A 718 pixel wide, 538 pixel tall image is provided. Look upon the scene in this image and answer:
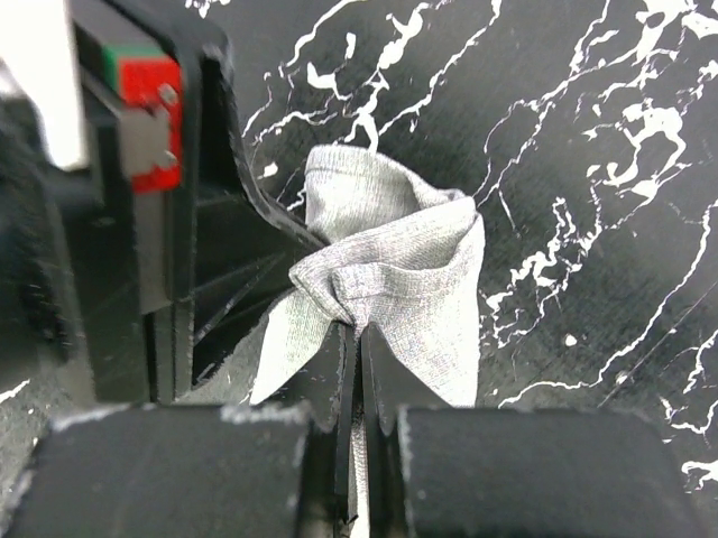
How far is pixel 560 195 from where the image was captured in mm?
193

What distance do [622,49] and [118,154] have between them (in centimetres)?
21.3

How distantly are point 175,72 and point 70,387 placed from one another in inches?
2.93

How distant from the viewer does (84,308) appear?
74 mm

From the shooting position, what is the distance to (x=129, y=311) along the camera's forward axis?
0.271 feet

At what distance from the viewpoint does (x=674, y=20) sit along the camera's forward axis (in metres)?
0.19

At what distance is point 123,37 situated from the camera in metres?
0.06

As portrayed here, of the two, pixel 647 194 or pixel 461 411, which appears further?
pixel 647 194

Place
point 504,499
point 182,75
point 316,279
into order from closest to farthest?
point 504,499 < point 182,75 < point 316,279

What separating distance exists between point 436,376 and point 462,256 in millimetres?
44

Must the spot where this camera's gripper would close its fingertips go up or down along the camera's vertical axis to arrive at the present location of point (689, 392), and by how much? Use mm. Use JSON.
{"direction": "down", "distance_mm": 32}

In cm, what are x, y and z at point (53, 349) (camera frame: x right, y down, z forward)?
(-6.0, 1.5, 8.4)

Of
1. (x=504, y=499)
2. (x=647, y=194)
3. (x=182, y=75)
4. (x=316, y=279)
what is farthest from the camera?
(x=647, y=194)

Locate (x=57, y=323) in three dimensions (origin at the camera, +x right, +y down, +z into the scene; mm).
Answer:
(-57, 9, 80)

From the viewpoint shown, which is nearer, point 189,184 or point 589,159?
point 189,184

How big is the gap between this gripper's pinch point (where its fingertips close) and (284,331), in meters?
0.03

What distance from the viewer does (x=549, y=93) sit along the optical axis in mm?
194

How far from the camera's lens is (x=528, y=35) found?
195mm

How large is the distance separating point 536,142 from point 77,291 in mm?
185

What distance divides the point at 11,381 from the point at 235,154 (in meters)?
0.06

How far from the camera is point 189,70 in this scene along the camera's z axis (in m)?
0.07

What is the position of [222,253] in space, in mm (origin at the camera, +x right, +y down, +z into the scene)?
(-36, -5, 112)

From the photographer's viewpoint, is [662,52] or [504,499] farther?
[662,52]

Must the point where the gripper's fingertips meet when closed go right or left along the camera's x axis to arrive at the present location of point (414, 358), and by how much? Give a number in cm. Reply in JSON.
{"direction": "right", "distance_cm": 1.9}

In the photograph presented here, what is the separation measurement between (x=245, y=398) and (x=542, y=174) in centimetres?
16.9

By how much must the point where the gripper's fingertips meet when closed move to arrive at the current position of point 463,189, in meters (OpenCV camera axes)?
(0.047, -0.057, 0.047)

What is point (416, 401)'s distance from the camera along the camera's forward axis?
81mm
